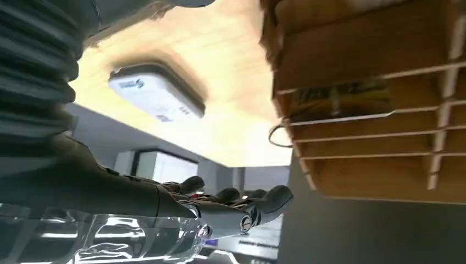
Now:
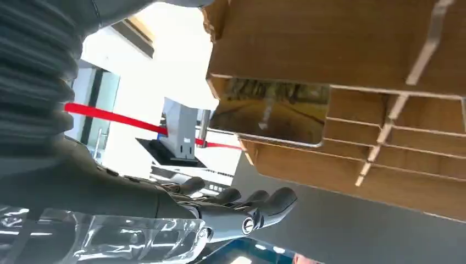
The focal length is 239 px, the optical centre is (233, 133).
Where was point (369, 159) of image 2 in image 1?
[436, 149]
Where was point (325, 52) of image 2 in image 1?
[370, 54]
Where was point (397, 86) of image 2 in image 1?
[442, 62]
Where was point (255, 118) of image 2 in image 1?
[327, 110]
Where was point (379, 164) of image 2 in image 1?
[451, 153]
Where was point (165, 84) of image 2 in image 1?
[209, 142]
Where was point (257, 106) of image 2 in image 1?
[325, 103]
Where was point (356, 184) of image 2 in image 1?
[429, 188]
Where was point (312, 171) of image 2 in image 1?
[378, 183]
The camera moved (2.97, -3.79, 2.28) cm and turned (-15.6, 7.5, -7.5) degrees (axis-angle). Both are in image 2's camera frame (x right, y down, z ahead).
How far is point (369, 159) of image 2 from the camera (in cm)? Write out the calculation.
In image 1: (436, 149)
Lens distortion: small
With the camera's turn undone = (436, 149) rotated by (15.6, -7.5, 7.5) degrees = (389, 107)
Shift in y = 107 - 159 = -52 px
Pixels from centre = 107 - 133 = -26 px
Depth = (focal length · move down - pixels from centre · move ahead) / shift = (239 · (-3.79) - (-26) · 2.28) / (-52) = (-905.81 - (-59.28)) / (-52) = -846.53 / (-52) = 16.3 cm
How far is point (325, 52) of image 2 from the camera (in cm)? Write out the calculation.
In image 1: (370, 54)
Lens distortion: small
With the camera's turn undone = (370, 54) rotated by (15.6, -7.5, 7.5) degrees = (359, 1)
Shift in y = 1 - 52 = -51 px
Pixels from centre = 1 - 133 = -132 px
Depth = (focal length · move down - pixels from centre · move ahead) / shift = (239 · (-3.79) - (-132) · 2.28) / (-51) = (-905.81 - (-300.96)) / (-51) = -604.85 / (-51) = 11.9 cm
